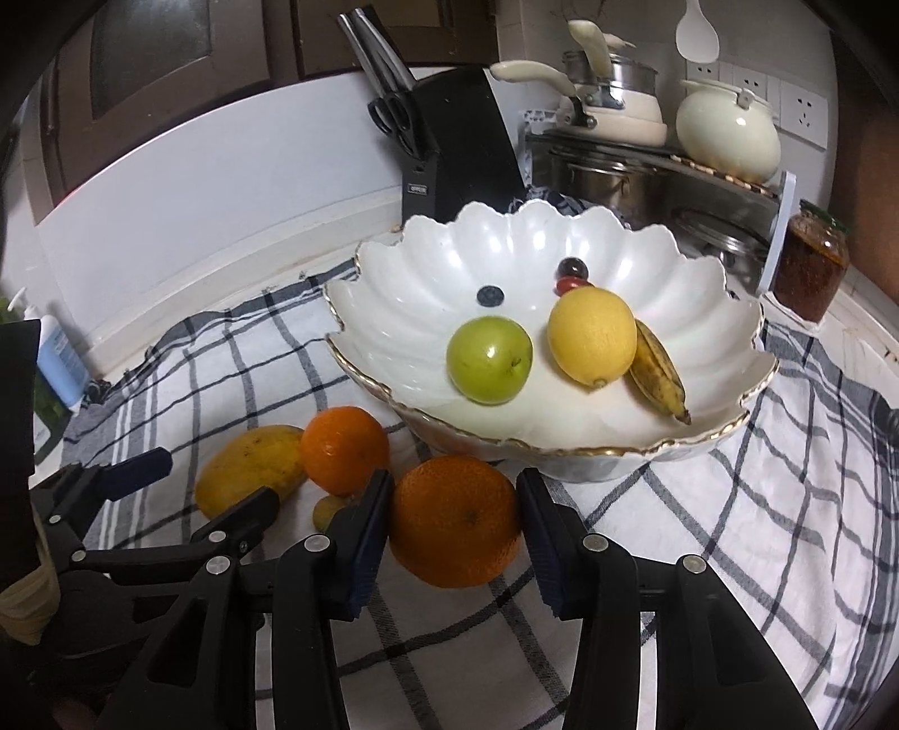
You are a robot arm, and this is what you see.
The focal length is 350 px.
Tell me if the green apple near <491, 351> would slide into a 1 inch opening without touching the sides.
No
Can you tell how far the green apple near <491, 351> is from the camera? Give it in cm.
Approx. 17.5 centimetres
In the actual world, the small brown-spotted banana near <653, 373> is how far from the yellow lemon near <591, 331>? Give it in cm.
Approx. 4.3 centimetres
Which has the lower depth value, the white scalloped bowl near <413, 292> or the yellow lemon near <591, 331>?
The yellow lemon
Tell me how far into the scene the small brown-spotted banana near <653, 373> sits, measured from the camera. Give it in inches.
Approx. 6.7 inches
